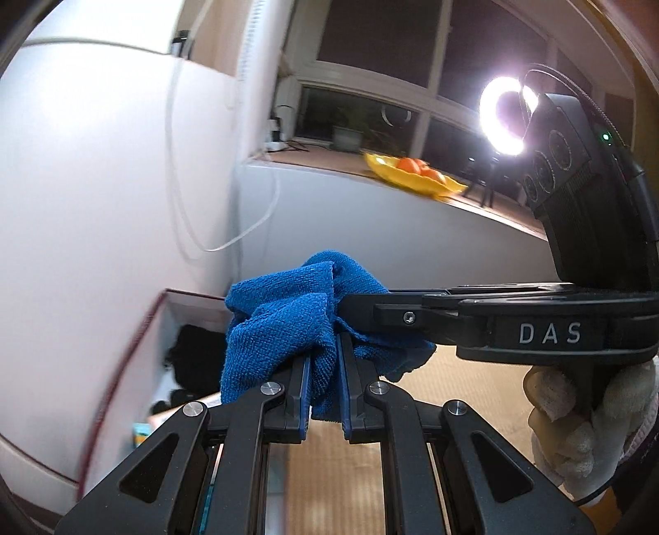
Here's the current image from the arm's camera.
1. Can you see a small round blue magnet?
No.
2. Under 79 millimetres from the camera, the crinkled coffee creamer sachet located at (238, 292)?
Not in the image.
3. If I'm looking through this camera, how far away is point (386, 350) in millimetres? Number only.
120
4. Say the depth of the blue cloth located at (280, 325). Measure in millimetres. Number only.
101
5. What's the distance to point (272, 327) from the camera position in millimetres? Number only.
100
